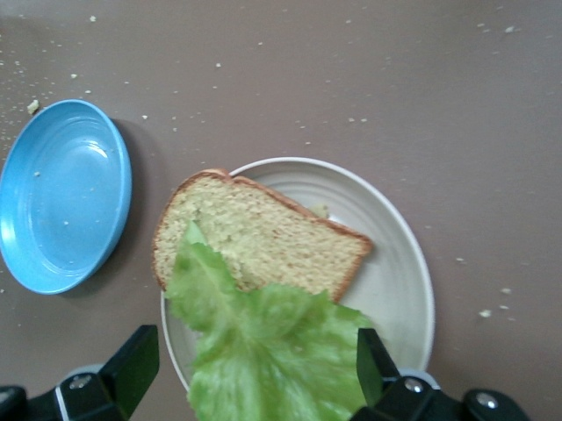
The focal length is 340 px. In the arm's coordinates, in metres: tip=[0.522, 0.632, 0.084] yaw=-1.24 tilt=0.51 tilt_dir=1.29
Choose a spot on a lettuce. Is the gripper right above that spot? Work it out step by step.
Lettuce: at (277, 344)
Spot straight below the gripper: (289, 324)
Offset right in the image ≈ -0.006 m
Offset up in the image ≈ -0.011 m
Image right, in the arm's axes = (cos(yaw), sin(yaw)) = (cos(-1.24), sin(-1.24)) = (0.325, -0.946)
Image up, in the arm's axes = (-sin(yaw), cos(yaw)) = (0.946, 0.325)
Move = offset right × image right + offset up × image up = -0.006 × (0.325, -0.946) + (-0.011) × (0.946, 0.325) = (-0.012, 0.002) m
Goal = tip + move = (0.522, 0.632) + (-0.012, 0.002) = (0.510, 0.634) m
Distance to move = √((-0.012)² + 0.002²) = 0.012 m
Lined up (within 0.02 m)? 0.012 < 0.02, so yes
